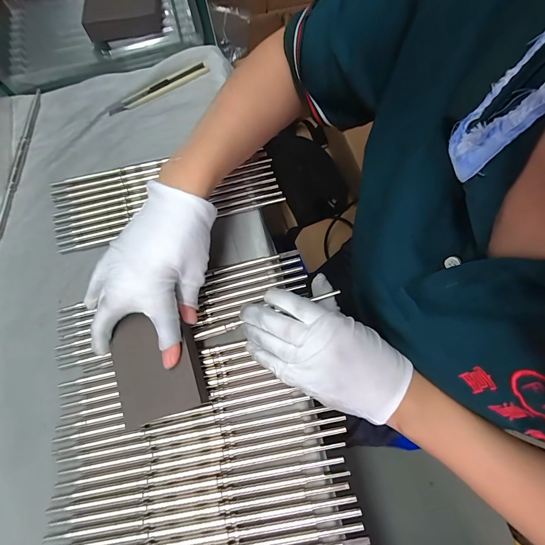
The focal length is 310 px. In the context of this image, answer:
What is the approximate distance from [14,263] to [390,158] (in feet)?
1.340

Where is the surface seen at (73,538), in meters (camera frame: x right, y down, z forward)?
(-0.171, 0.229, 0.255)

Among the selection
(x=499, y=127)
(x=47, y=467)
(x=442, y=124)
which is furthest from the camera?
(x=47, y=467)

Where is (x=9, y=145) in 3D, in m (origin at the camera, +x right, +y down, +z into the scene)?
(-0.348, -0.167, 0.405)

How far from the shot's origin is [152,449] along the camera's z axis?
27.7 centimetres

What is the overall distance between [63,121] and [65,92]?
49mm

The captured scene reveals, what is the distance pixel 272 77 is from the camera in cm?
30.9

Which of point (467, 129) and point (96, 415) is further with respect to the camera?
point (96, 415)

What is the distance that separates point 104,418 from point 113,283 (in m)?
0.134

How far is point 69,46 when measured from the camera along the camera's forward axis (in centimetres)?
44.0

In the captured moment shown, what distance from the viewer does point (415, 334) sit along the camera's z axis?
253 millimetres

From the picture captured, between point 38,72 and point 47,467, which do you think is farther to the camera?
point 38,72

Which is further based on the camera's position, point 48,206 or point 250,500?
point 48,206

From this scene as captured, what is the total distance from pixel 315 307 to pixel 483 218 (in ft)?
0.442

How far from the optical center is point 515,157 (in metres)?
0.172

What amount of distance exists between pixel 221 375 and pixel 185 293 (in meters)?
0.089

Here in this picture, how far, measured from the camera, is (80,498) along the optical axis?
0.265 meters

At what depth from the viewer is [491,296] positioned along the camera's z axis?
0.199m

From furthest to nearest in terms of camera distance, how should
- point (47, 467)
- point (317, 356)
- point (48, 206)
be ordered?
point (48, 206), point (47, 467), point (317, 356)

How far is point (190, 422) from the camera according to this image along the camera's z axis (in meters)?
0.284

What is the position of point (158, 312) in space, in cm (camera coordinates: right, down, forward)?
(-9.5, 3.4, 25.5)

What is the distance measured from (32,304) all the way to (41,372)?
0.078 metres

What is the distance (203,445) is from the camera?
10.89 inches
